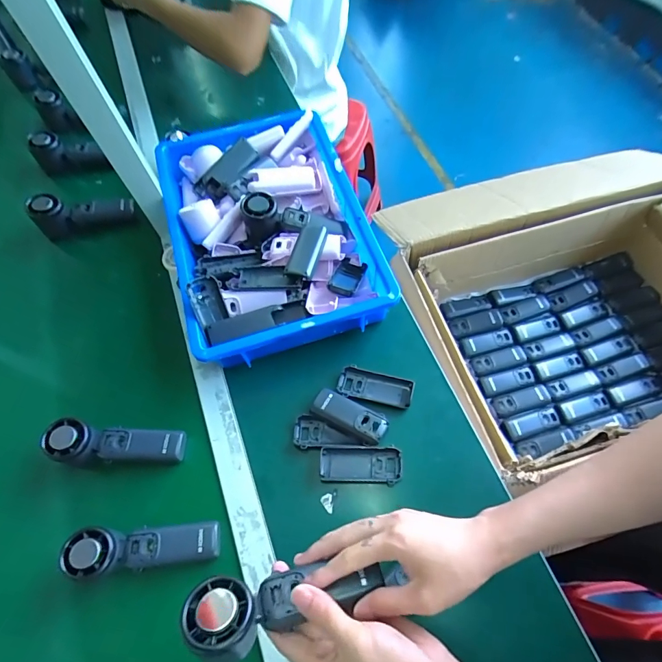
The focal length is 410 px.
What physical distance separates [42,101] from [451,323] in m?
0.922

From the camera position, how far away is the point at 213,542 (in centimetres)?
48.2

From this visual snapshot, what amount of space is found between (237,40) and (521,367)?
81.4cm

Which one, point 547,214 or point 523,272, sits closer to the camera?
point 547,214

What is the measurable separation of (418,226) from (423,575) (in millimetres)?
581

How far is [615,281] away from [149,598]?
1001 millimetres

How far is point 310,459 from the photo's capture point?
535 millimetres

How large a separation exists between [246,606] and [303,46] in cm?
111.3

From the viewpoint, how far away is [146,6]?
0.817 m

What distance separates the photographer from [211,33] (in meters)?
0.813

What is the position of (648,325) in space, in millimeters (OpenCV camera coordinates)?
(631, -10, 769)

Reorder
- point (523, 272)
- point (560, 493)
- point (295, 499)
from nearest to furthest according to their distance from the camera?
1. point (560, 493)
2. point (295, 499)
3. point (523, 272)

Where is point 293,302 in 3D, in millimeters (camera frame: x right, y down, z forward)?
(-52, -39, 588)

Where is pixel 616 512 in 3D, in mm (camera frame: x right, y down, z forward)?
(237, 151, 313)

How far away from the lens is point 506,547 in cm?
31.6

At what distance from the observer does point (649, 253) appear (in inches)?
32.33

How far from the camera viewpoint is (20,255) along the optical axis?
2.497ft

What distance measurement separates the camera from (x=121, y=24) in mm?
1070

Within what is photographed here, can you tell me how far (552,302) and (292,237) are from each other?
1.805 ft

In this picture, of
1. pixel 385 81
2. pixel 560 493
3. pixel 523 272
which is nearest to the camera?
pixel 560 493

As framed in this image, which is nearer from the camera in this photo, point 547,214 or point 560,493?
point 560,493

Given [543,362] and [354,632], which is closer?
[354,632]

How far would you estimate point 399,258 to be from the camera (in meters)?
0.703
